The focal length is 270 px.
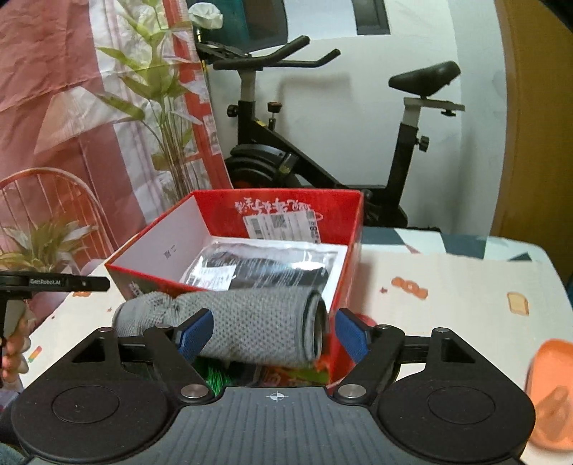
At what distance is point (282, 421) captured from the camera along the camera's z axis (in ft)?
0.156

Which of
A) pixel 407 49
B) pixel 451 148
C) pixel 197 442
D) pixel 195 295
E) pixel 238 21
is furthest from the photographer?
pixel 238 21

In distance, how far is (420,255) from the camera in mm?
409

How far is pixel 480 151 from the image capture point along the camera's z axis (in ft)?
1.993

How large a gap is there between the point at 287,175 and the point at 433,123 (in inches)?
25.80

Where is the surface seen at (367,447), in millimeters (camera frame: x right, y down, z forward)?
(18, 37, 38)

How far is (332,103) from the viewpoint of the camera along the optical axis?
994mm

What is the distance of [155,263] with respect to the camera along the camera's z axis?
393mm

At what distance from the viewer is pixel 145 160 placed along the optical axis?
648mm

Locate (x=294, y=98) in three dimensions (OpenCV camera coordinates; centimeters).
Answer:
(9.0, -67.4, 105.0)

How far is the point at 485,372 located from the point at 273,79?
127.4 centimetres

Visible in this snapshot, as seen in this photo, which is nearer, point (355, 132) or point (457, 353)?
point (457, 353)

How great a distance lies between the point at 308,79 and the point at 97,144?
0.886 m

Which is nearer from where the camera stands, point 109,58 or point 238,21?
point 109,58

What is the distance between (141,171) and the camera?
645 millimetres

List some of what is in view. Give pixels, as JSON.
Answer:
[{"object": "red box", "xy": [349, 229]}, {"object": "rolled grey knit cloth", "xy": [251, 322]}]

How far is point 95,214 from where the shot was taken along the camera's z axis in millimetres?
535

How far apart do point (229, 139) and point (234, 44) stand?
634mm
